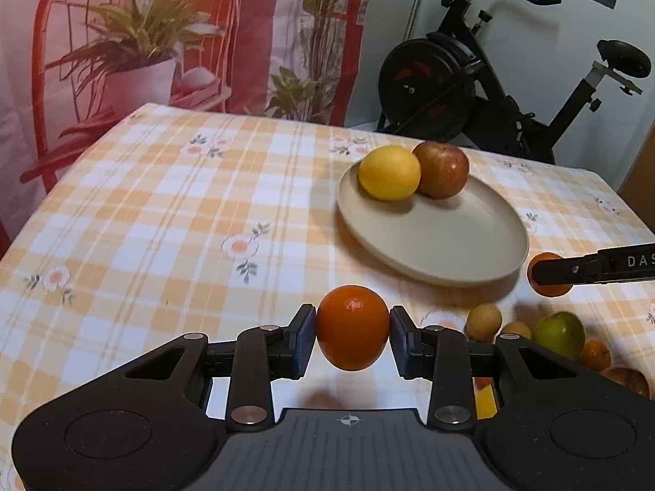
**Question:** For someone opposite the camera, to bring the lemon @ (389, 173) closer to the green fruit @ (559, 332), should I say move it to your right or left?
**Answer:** left

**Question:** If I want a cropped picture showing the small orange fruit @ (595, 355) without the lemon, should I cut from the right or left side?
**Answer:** left

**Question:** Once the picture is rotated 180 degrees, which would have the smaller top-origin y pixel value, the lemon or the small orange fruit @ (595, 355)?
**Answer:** the small orange fruit

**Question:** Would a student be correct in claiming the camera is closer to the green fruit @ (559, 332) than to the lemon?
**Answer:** yes

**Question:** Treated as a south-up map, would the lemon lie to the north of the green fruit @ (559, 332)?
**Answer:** no

